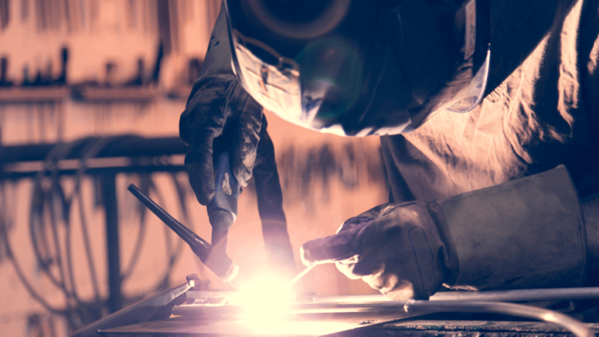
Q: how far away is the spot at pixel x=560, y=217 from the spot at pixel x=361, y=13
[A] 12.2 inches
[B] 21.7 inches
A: [A] 12.2 inches
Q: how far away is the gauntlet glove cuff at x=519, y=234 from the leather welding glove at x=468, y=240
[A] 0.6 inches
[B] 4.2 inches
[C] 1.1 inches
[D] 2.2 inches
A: [D] 2.2 inches
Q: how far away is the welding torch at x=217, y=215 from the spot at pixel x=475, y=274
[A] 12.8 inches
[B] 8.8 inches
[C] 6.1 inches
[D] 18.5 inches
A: [A] 12.8 inches
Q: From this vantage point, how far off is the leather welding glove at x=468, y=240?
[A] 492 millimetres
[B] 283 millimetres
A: [A] 492 millimetres
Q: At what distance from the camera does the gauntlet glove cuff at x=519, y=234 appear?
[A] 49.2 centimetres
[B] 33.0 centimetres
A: [A] 49.2 centimetres
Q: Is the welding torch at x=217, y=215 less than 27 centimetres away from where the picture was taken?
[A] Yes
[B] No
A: [B] No
